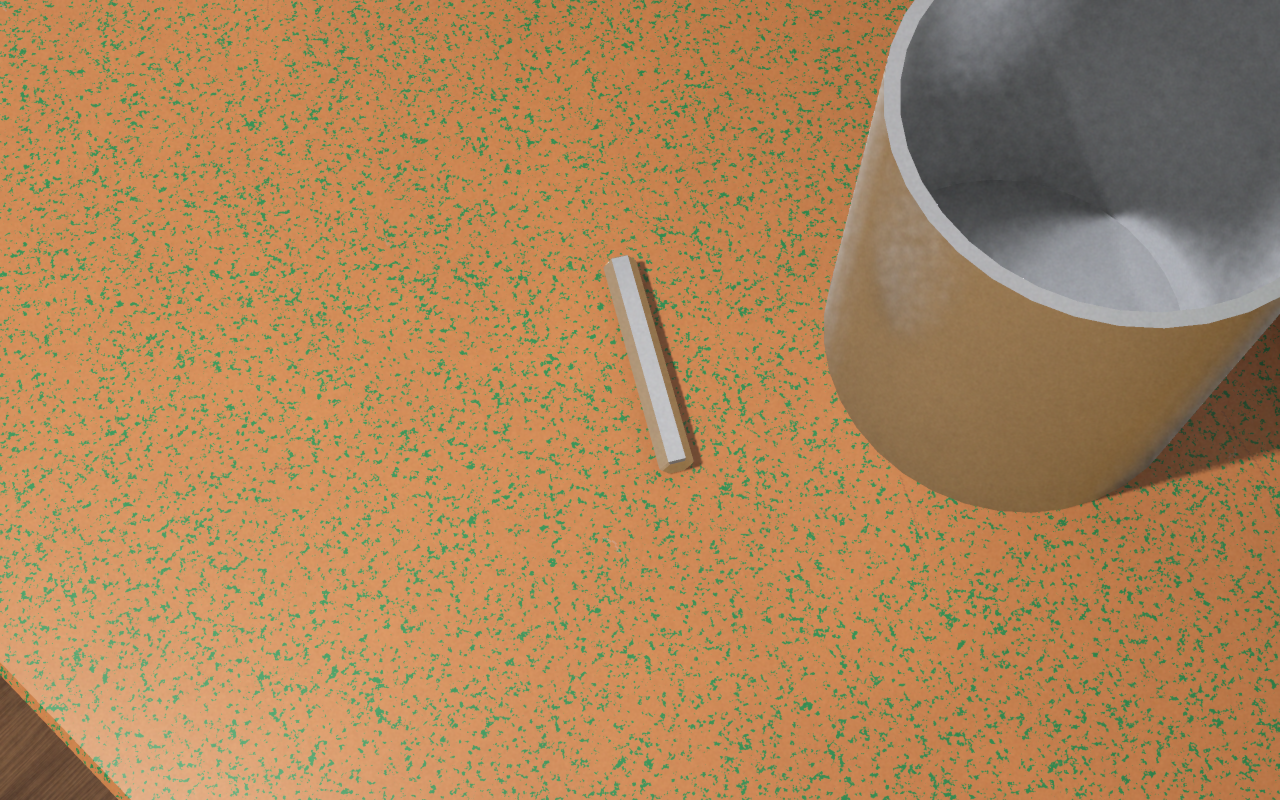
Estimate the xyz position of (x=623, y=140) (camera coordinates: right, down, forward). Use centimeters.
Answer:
(-0.4, -6.5, 39.6)

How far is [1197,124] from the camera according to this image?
33.7 centimetres

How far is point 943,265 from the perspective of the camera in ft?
0.924

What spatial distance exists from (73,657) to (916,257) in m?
0.200

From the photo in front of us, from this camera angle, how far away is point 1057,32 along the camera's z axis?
0.332 meters

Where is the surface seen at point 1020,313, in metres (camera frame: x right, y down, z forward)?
(0.066, -0.015, 0.276)

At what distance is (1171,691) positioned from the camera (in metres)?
0.342

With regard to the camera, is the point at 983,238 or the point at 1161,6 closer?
the point at 1161,6

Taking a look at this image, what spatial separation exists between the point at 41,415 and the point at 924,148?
0.212 meters

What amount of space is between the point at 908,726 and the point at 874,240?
0.349ft

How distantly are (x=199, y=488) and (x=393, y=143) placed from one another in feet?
0.325

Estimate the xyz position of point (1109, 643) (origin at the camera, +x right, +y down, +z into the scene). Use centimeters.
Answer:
(10.3, 5.3, 34.6)

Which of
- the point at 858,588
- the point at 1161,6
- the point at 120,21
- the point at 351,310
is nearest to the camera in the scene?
the point at 1161,6

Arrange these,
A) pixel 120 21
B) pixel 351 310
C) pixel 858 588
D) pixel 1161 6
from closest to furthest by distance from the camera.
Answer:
pixel 1161 6
pixel 858 588
pixel 351 310
pixel 120 21

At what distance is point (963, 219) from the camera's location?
383 millimetres

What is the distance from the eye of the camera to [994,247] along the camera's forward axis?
0.380 meters

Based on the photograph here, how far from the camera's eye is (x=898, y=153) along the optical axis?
0.282 meters

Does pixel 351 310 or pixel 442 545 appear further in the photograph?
pixel 351 310

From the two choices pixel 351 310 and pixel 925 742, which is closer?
pixel 925 742

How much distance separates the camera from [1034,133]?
1.205ft

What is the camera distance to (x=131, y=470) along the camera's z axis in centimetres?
36.1

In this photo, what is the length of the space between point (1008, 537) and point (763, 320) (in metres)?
0.076
